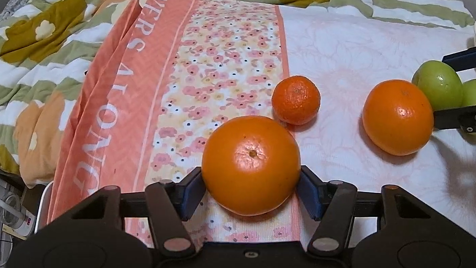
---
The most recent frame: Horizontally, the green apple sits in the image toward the right.
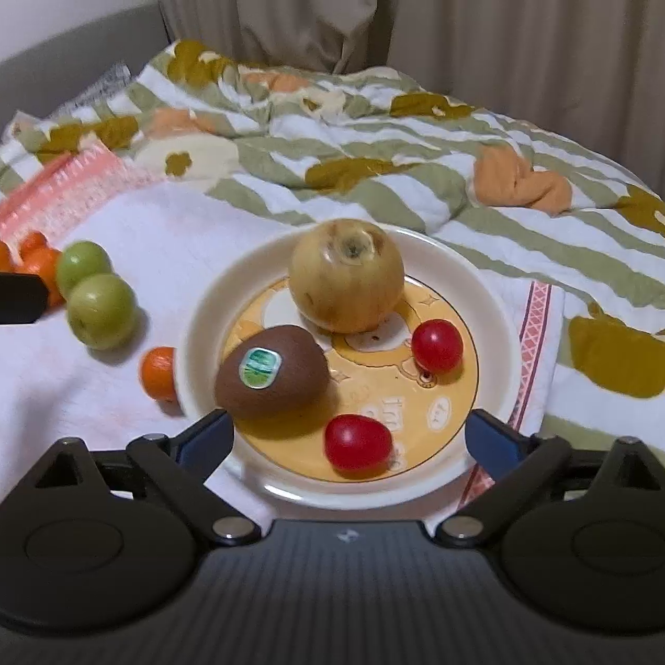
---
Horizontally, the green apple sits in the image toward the left.
